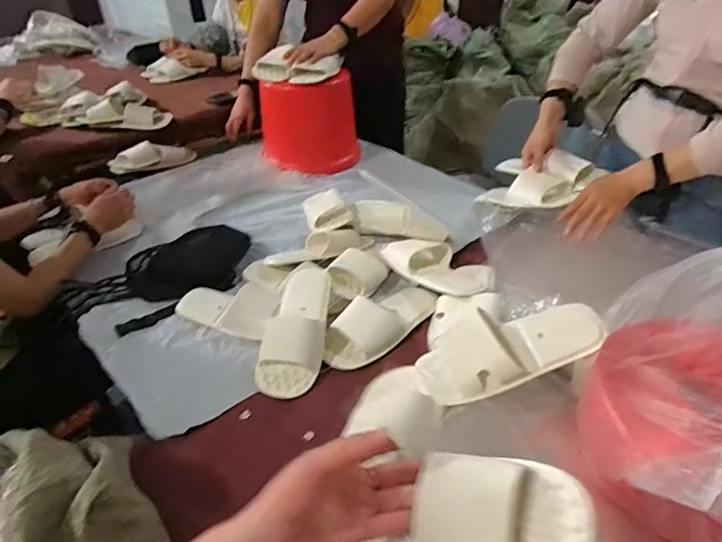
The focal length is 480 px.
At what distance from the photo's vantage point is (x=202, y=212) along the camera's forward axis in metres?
1.24

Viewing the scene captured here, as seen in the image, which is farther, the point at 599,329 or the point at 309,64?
the point at 309,64

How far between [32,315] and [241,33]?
1689 millimetres

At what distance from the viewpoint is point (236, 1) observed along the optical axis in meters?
2.08

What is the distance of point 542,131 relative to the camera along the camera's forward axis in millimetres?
1142

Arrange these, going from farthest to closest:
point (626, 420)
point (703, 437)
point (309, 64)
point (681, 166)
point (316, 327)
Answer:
point (309, 64) → point (681, 166) → point (316, 327) → point (626, 420) → point (703, 437)

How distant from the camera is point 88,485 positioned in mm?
486

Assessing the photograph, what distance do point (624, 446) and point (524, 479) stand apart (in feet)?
0.84

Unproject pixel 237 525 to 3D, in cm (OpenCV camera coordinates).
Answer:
(-8.7, 17.8, 33.9)

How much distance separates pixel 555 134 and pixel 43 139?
134.3 centimetres

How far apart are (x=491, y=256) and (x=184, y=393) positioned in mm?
635

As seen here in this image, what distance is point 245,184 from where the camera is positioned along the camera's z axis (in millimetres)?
1351

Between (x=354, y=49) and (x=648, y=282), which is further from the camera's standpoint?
(x=354, y=49)

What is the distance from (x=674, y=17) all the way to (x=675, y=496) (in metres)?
0.94

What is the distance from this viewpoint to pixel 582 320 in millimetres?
703

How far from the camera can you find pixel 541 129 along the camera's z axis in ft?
3.75

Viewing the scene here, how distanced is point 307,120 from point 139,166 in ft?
1.66

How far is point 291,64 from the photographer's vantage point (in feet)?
4.39

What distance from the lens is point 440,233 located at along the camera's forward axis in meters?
1.09

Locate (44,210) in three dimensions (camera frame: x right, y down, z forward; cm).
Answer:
(-79.0, -15.2, 120.5)

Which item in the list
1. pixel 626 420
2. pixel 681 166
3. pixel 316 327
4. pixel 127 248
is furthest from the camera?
pixel 127 248

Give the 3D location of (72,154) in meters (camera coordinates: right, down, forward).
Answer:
(-0.840, -0.338, 1.403)

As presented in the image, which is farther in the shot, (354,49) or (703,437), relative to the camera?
(354,49)
